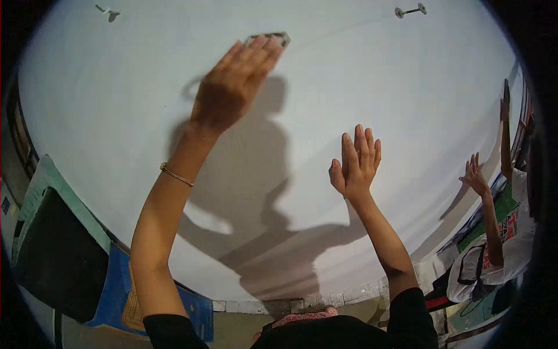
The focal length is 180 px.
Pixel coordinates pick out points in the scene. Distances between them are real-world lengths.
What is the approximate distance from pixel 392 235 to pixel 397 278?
10.6cm

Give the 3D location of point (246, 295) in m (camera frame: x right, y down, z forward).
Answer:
(-0.174, 0.921, 1.147)

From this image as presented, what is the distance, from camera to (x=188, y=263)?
1049 millimetres

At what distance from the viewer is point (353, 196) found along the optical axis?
33.0 cm

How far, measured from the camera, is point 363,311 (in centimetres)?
94.8

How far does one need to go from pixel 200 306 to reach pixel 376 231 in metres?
1.23

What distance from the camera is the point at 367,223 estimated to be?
1.086 feet

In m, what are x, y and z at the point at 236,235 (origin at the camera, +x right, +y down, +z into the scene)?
(-0.092, 0.168, 0.486)

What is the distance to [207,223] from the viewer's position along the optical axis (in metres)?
0.43

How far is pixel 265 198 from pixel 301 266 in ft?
1.57

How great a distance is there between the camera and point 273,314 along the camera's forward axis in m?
1.12

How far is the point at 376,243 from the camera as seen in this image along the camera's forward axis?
320 mm

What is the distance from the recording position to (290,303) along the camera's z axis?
113.4 cm

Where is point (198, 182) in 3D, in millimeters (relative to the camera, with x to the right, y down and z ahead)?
(-143, 13, 345)

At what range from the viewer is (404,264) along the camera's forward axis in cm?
27.6
